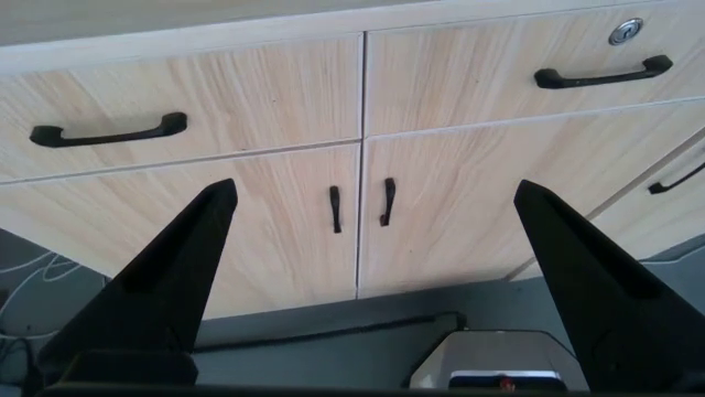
[request] dist the spot at (535,30) to the spot at (237,334)? Measure in cm. Number only.
[reply] 98.6
[request] How far from the camera would you say the spot at (628,352) is? Measure in cm. Number only.
[reply] 8.0
[request] Give the depth of the spot at (237,334) relative to the camera. Measure in cm. Number only.
[reply] 100.6
[request] Can you tell how far the spot at (535,30) is from the camera? Measure in cm. Number only.
[reply] 29.3
